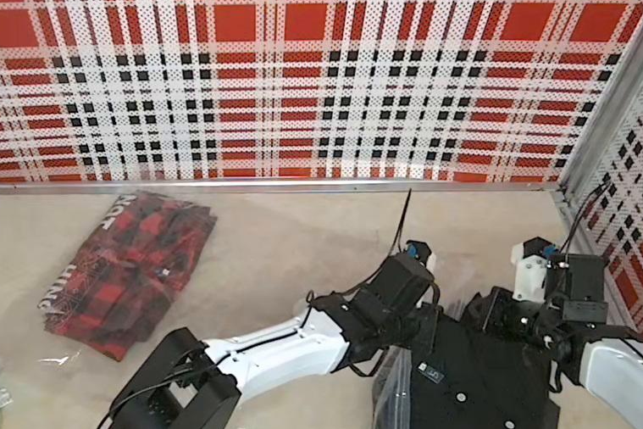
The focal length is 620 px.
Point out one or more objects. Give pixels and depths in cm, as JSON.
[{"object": "red black plaid shirt", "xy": [112, 290], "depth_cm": 103.9}]
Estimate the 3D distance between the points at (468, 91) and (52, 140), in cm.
78.6
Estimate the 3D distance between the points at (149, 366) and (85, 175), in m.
0.779
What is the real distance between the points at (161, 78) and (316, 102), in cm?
28.7
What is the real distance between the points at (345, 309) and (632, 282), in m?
0.675
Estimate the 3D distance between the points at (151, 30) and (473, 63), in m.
0.557
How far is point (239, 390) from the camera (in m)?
0.558
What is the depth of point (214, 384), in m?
0.561
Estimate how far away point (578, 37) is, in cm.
103.1
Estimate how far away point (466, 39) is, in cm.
104.9
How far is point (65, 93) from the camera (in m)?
1.120
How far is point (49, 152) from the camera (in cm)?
122.4
